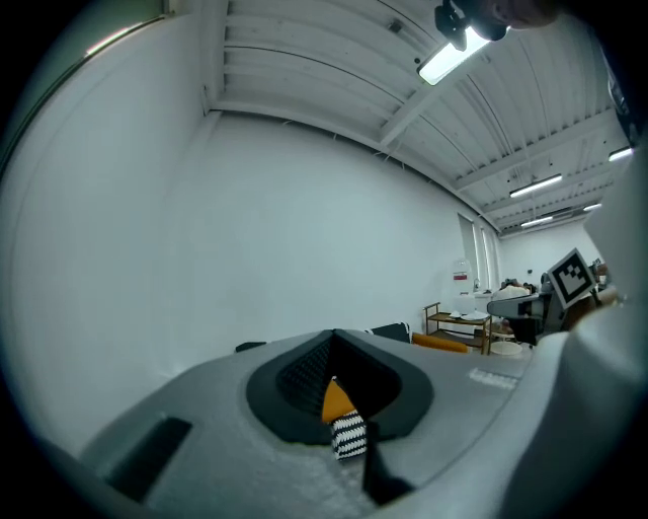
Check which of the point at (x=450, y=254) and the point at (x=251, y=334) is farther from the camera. point at (x=450, y=254)
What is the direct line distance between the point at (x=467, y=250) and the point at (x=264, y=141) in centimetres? 345.8
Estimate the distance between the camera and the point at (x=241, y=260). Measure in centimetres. 100.4
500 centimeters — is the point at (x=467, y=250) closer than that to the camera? yes
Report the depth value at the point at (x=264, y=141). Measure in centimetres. 116.5
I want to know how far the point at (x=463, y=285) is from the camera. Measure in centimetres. 152.4
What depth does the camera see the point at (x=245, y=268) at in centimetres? 100.9
